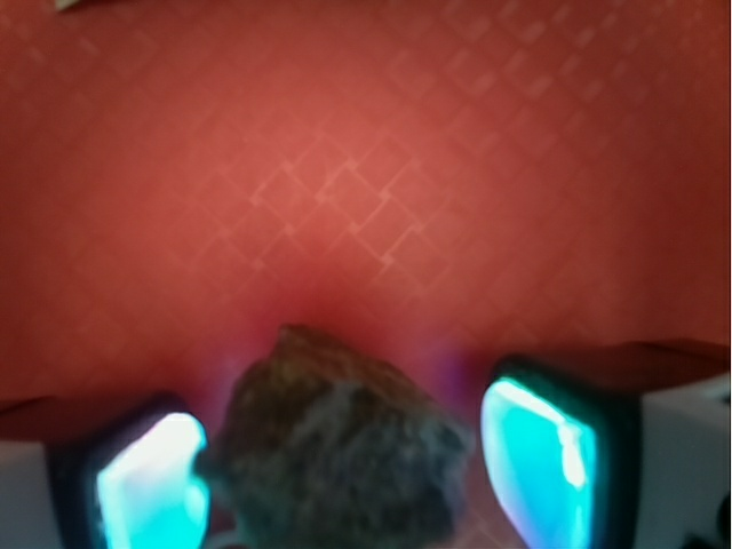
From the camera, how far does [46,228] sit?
0.073 m

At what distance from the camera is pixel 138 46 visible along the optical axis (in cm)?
7.2

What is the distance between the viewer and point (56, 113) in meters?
0.072

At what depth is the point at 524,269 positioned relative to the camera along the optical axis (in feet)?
0.261

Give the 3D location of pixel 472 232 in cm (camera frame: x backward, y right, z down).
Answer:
(-7.9, 2.6, -1.0)

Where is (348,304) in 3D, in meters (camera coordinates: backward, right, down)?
(-0.078, 0.000, 0.005)

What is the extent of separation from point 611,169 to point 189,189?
0.296 ft

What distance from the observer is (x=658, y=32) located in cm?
7.9

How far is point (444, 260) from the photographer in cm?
7.8

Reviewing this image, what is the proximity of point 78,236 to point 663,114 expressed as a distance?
13.2 centimetres

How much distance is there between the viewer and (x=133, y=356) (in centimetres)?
7.5

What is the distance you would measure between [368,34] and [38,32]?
7.0 cm

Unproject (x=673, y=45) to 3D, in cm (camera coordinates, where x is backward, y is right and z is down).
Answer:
(-7.9, 7.9, -5.7)

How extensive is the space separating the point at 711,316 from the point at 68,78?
0.155m

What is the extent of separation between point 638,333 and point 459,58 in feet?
0.238

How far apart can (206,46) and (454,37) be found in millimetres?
51

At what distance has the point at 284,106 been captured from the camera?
0.075 metres

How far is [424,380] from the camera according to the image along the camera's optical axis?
79 mm
